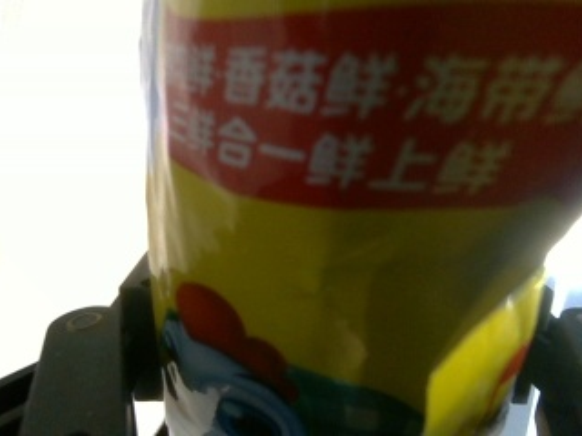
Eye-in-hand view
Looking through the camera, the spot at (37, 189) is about 200 mm away.
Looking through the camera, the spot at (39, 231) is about 205 mm away.
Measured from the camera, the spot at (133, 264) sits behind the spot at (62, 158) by 110 mm.
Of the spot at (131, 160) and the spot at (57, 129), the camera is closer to the spot at (57, 129).
